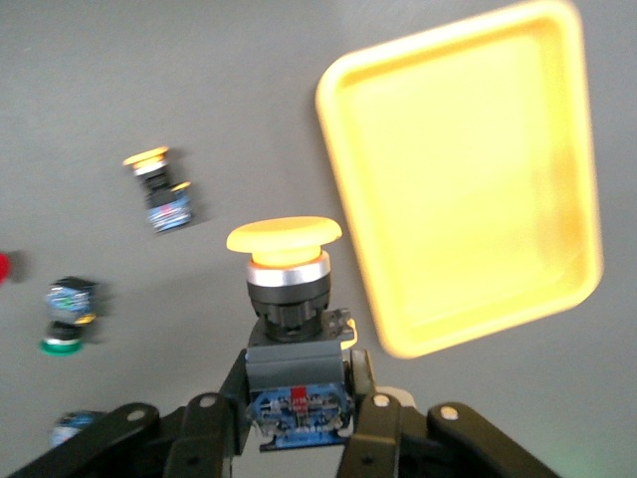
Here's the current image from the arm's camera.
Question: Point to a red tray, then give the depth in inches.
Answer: can't see any red tray

